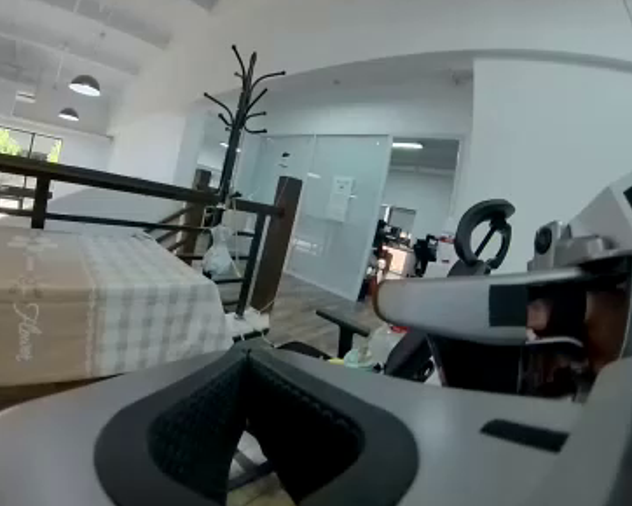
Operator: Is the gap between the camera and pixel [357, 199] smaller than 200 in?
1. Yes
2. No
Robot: 1
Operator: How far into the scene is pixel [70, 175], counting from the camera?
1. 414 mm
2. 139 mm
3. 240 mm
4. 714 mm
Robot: 4
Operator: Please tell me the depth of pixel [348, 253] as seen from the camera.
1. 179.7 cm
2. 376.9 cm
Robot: 2
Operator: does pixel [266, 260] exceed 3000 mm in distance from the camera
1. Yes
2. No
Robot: 2
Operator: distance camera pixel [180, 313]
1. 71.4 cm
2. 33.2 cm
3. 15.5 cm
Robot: 1
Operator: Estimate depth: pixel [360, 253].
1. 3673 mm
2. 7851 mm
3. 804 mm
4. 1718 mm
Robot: 1
